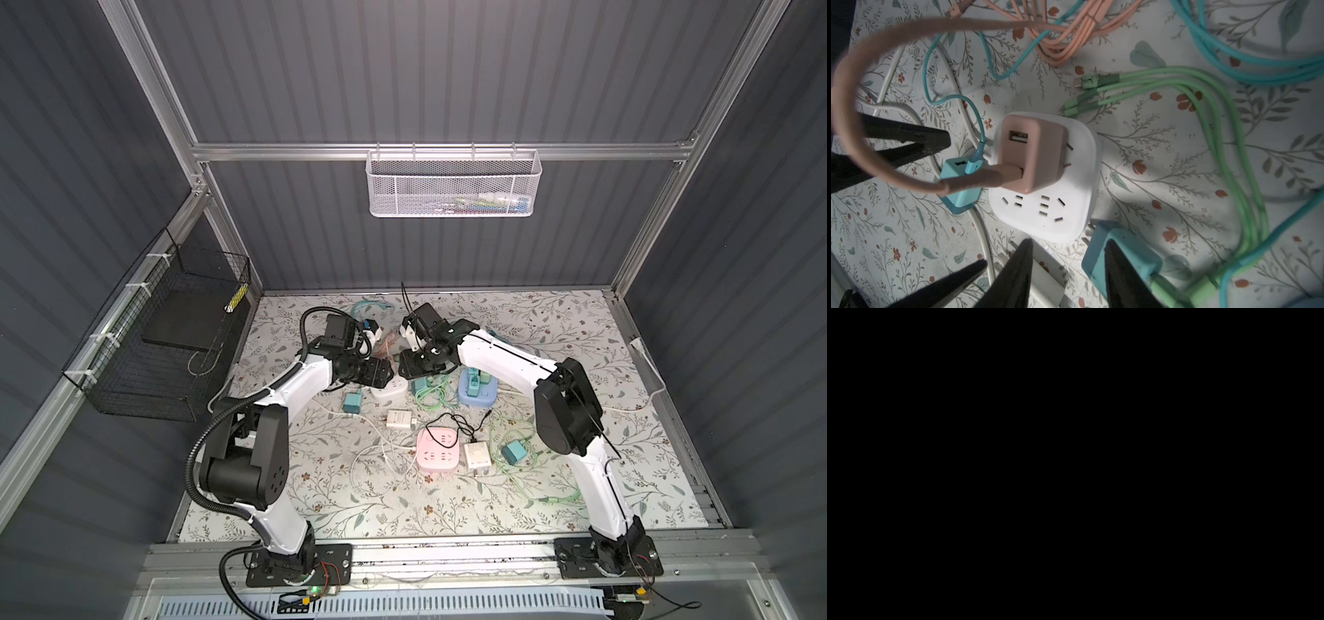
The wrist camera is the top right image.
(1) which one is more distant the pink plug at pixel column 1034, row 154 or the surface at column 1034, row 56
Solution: surface at column 1034, row 56
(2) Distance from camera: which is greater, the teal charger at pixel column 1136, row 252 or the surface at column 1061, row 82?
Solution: surface at column 1061, row 82
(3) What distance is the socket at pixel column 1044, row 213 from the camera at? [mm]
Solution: 144
